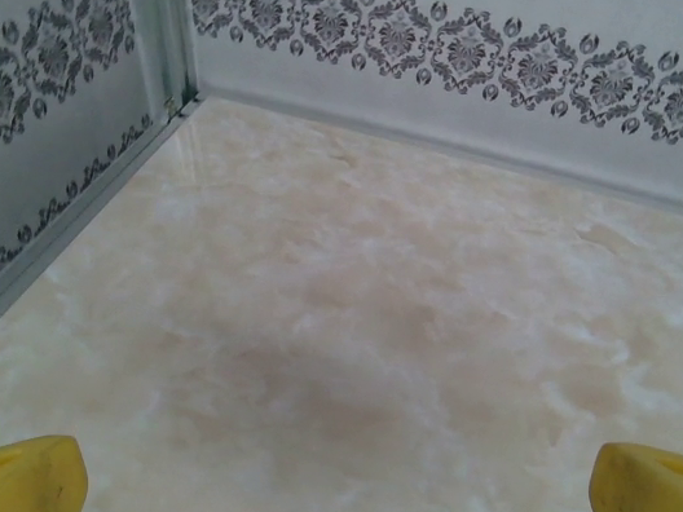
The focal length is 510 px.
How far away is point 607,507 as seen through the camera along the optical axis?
0.087 meters

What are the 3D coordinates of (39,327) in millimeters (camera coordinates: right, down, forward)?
(-182, 43, 300)

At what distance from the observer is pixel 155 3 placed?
0.457 m

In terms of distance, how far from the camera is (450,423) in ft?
0.923

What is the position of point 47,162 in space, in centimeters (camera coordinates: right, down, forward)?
(-23.2, -7.4, 39.8)

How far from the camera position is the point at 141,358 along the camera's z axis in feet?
0.959

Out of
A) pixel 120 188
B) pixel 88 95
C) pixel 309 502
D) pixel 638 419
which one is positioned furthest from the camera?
pixel 88 95

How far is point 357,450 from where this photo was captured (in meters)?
0.266

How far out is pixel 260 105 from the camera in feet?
1.642

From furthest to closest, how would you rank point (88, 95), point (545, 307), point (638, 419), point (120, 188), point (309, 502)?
point (88, 95)
point (120, 188)
point (545, 307)
point (638, 419)
point (309, 502)

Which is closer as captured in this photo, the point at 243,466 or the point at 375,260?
the point at 243,466

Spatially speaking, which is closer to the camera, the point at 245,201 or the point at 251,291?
the point at 251,291

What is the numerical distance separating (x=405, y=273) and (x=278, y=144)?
17.3cm

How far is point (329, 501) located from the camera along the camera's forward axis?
0.810 feet

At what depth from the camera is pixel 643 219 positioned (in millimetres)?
421

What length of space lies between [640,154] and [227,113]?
0.369 meters

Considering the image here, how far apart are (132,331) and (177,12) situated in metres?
0.319

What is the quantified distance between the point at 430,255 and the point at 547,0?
215mm

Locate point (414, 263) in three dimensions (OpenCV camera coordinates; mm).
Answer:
(52, 5, 363)

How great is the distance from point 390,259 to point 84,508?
0.236 meters

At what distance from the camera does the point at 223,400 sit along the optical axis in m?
0.279

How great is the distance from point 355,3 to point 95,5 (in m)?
0.210

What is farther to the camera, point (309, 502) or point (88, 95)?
point (88, 95)
